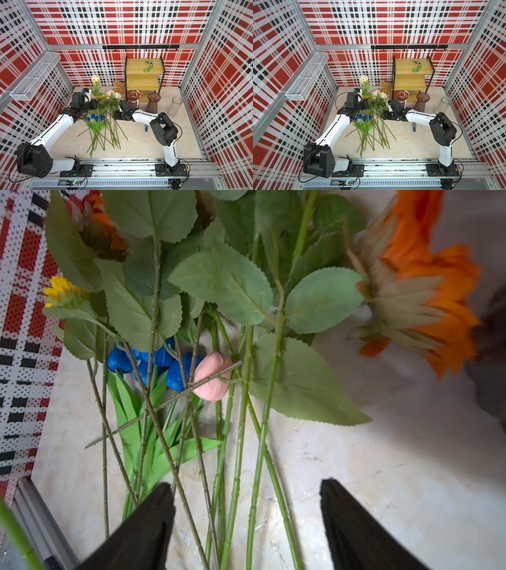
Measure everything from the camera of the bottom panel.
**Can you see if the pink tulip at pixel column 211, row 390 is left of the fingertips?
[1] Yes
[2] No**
[1]

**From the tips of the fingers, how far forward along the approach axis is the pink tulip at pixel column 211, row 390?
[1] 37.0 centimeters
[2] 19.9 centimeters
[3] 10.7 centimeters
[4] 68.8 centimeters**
[3]

